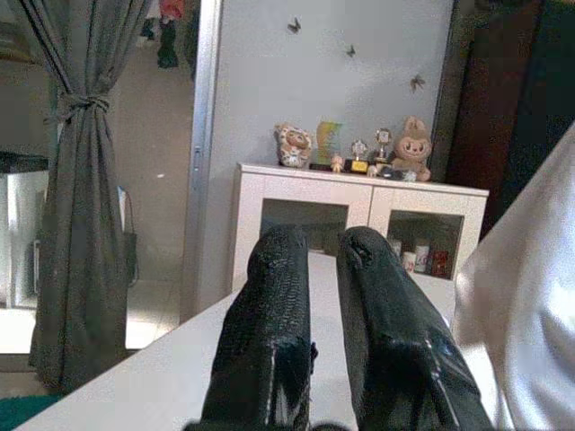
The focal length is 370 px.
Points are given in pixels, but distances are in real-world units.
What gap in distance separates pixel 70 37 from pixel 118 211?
0.520 metres

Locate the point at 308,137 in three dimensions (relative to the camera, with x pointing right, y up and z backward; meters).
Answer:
(0.067, 0.283, -1.302)

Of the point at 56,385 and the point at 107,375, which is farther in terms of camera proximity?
the point at 56,385

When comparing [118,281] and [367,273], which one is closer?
[367,273]

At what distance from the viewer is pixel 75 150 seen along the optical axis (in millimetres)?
1074

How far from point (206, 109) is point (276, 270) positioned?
1324 mm

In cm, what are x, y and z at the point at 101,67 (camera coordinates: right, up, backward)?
(-56.4, 44.7, -107.8)

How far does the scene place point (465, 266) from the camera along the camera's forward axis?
21.7 centimetres

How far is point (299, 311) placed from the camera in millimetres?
64

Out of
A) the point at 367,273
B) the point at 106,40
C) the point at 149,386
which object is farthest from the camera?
the point at 106,40

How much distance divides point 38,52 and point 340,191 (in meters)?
0.957

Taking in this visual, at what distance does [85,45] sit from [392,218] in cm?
103.4

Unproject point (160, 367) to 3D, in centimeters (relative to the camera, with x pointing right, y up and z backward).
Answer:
(-12.8, -14.9, -35.5)

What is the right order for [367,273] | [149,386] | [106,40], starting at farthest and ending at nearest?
[106,40] → [149,386] → [367,273]

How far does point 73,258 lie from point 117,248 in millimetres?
129

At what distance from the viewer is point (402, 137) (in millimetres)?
1340

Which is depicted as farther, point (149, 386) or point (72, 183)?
point (72, 183)

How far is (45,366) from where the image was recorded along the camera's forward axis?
3.565 feet

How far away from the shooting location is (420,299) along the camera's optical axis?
68 millimetres

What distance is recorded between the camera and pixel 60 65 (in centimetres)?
104.0

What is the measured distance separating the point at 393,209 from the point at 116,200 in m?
0.849

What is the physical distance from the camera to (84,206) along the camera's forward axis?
1094 mm

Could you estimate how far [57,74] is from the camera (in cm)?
104.6
